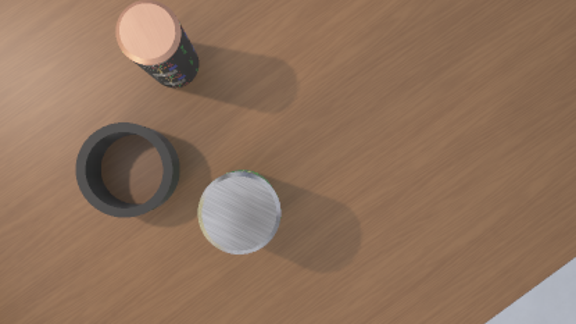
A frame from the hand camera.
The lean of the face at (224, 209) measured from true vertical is 90°.
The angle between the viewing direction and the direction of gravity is 4°.
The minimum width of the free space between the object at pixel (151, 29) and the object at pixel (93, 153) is 5 cm.
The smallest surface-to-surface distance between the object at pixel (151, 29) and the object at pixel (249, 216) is 11 cm.
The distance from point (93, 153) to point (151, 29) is 16 cm.
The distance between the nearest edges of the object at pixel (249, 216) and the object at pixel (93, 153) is 4 cm.
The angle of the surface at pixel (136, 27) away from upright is 90°.
